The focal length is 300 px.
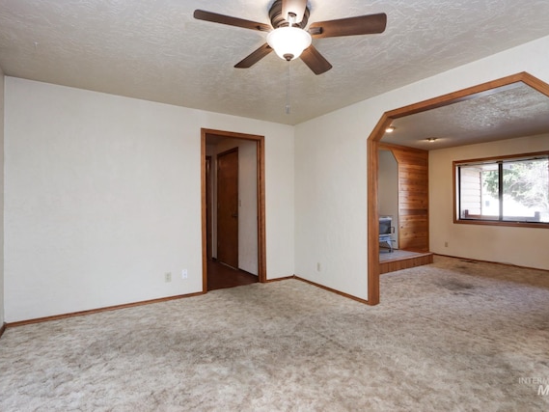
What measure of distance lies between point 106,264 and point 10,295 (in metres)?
0.83

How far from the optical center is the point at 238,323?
2979 millimetres

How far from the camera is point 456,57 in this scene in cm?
246

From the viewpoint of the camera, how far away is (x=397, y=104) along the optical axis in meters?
3.18

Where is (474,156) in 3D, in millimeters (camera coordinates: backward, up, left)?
(-6057, 998, -4056)

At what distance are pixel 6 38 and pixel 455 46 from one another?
334 cm

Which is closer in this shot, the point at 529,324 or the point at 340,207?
the point at 529,324

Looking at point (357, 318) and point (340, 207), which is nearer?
point (357, 318)

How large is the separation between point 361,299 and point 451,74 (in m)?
2.52

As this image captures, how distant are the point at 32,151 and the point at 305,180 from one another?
3240mm

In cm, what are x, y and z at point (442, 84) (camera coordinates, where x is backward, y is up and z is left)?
(-277, 113, -156)

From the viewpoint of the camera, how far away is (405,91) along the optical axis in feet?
10.1

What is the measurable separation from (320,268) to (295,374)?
225 centimetres

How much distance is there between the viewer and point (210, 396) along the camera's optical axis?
1.88 metres

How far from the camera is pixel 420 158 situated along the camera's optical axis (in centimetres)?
670

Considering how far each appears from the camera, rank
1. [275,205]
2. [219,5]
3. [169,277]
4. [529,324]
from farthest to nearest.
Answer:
1. [275,205]
2. [169,277]
3. [529,324]
4. [219,5]

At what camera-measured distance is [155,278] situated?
3.65 m

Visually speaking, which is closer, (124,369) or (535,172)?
(124,369)

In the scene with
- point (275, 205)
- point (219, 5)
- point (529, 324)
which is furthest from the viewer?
point (275, 205)

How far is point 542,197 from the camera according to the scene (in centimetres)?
525

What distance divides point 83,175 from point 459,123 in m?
5.01

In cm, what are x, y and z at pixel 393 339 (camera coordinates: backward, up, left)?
(-261, -116, -103)

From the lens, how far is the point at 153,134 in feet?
12.0
